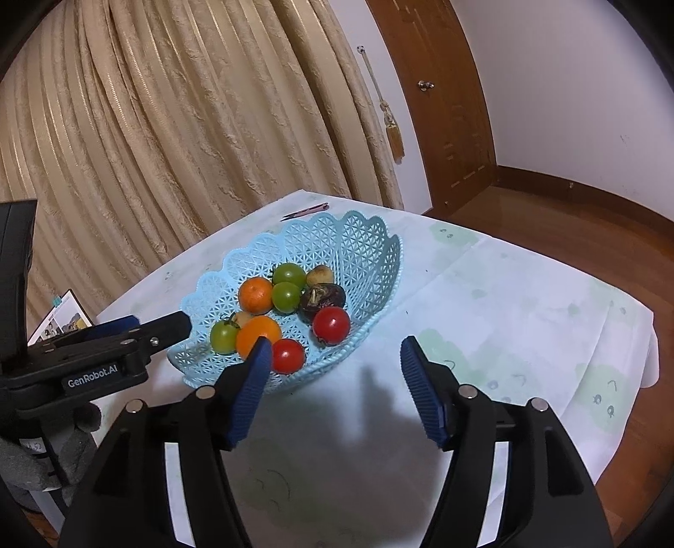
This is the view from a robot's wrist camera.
front-most of point column 546, row 253, point column 161, row 313: point column 161, row 313
point column 372, row 402 depth estimate (cm): 15.0
point column 466, row 294 vs point column 139, row 312 farther: point column 139, row 312
distance camera to point column 349, row 435 (cm): 13.6
point column 391, row 259 range from camera (cm): 19.7
